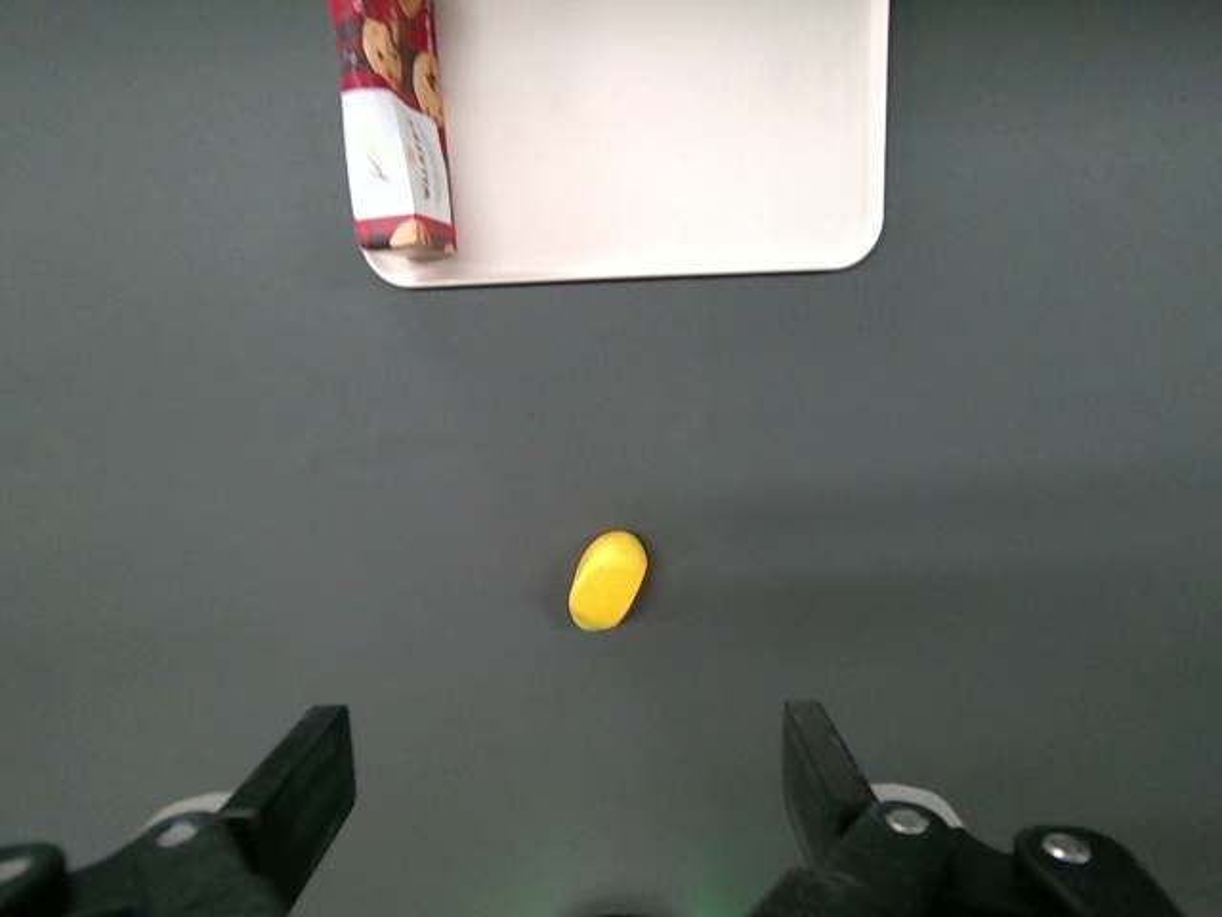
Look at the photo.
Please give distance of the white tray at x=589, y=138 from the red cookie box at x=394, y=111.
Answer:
It's about 5.3 inches.
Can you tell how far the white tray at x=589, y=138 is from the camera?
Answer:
Close to 20.6 inches.
